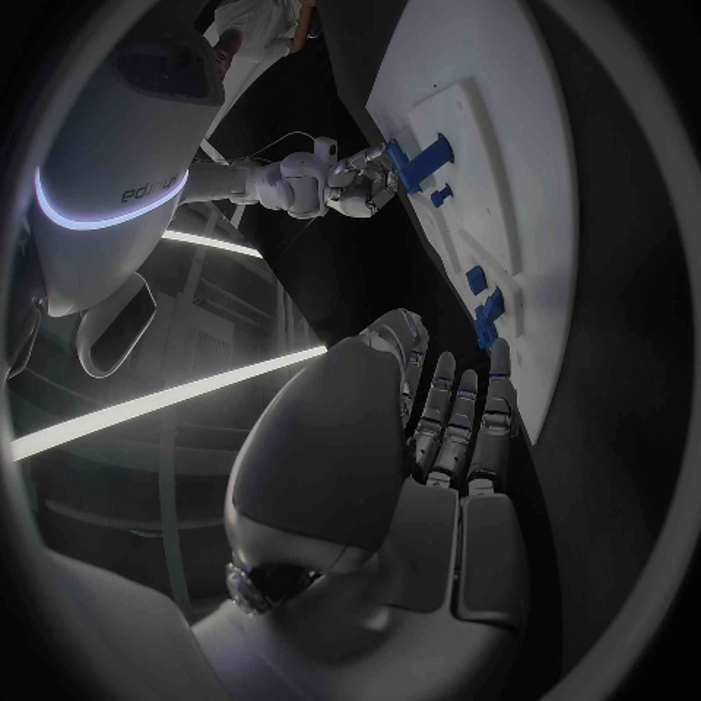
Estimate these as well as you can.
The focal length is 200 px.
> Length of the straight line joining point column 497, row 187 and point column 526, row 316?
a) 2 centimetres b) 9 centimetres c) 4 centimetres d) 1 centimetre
b)
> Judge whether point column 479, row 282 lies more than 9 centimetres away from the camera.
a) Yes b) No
a)
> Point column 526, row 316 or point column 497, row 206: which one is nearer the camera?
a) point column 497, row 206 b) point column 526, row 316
a)
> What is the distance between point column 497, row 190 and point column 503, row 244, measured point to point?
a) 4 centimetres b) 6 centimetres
a)
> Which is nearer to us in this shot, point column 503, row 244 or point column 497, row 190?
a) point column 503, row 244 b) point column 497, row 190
b)
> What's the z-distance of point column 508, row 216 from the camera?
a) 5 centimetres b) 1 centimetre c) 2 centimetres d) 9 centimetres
d)
